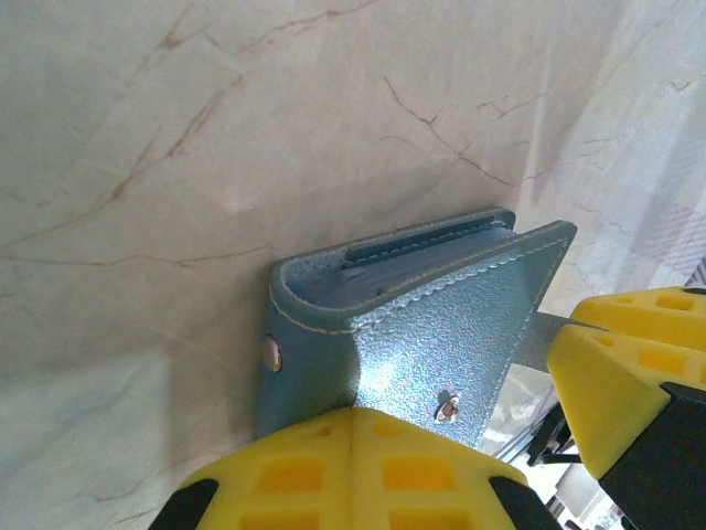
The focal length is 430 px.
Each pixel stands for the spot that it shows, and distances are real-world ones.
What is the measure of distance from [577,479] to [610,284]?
393 mm

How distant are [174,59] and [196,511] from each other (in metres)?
0.056

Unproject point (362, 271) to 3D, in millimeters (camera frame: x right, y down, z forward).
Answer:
(3, 1, 84)

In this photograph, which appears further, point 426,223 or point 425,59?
point 426,223

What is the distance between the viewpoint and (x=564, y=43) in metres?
0.098

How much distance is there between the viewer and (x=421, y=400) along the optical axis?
0.335 feet

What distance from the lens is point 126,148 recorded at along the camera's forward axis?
1.98 inches

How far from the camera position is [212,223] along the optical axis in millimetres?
63

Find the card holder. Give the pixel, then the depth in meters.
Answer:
(332, 320), 0.067 meters

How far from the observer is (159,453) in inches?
3.14

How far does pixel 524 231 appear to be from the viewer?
0.449 ft

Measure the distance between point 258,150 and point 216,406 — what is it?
50mm

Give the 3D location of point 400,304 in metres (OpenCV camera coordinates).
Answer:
(0.009, 0.006, 0.074)

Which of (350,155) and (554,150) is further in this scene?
(554,150)

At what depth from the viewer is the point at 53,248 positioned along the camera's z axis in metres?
0.051

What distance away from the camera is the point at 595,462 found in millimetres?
115

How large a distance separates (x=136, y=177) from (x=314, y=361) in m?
0.039

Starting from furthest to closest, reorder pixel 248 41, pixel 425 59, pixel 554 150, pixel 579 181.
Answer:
pixel 579 181 → pixel 554 150 → pixel 425 59 → pixel 248 41
